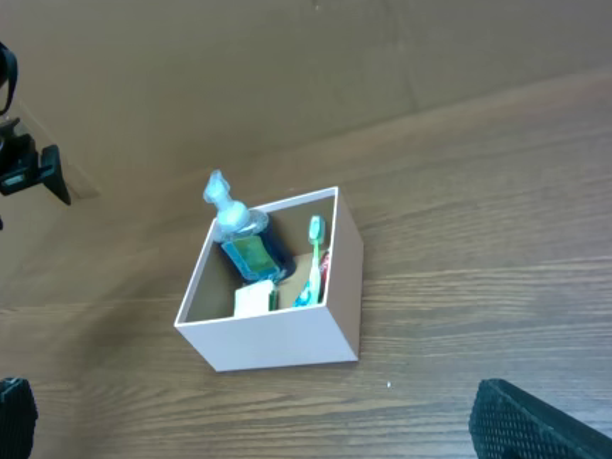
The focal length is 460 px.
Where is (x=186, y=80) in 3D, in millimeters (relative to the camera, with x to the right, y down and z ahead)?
(-232, -289, 873)

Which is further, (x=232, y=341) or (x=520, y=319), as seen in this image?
(x=232, y=341)

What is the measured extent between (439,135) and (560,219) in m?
0.261

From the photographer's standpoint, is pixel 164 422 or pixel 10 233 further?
pixel 10 233

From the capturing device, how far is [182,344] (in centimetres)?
63.7

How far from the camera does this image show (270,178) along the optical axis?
0.879m

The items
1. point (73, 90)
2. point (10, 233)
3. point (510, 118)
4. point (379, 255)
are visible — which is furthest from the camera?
point (10, 233)

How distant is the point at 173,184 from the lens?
3.386 feet

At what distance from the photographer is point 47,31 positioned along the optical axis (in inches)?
33.36

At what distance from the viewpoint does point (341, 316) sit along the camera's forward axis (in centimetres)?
48.7

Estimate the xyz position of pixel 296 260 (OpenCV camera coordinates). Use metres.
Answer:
(-0.017, 0.045, 0.669)

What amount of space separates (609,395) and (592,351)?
42 millimetres

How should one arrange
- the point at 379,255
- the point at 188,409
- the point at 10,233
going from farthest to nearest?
1. the point at 10,233
2. the point at 379,255
3. the point at 188,409

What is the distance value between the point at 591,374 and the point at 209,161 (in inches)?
31.10

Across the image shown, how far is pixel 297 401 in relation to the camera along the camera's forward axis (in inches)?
19.85

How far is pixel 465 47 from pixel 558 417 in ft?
2.512

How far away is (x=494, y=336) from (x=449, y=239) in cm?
14.9

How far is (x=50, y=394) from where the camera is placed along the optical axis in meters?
0.667

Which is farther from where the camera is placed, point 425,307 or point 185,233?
point 185,233

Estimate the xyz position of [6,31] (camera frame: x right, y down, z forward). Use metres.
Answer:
(-0.609, -0.403, 0.866)

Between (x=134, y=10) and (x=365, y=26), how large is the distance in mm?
407

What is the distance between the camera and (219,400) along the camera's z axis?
0.543 m

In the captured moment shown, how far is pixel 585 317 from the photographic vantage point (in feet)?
1.507
